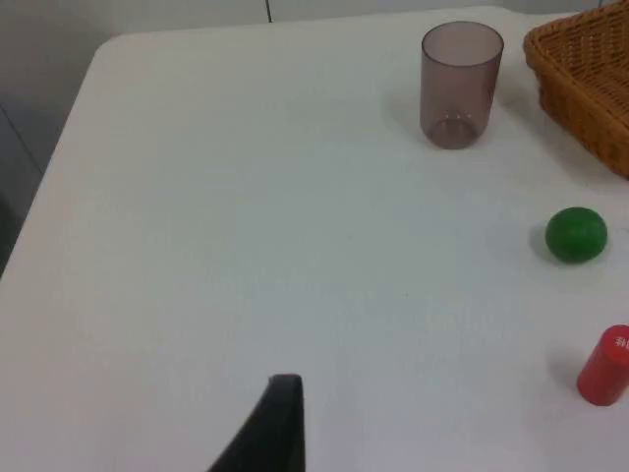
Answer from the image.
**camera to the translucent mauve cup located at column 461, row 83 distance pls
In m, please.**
0.515

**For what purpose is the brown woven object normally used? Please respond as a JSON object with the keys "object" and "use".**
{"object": "basket", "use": "holding or carrying items"}

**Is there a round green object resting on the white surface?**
Yes, there is.

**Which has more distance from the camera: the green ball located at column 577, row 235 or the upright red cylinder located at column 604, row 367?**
green ball

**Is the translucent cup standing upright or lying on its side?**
Standing upright

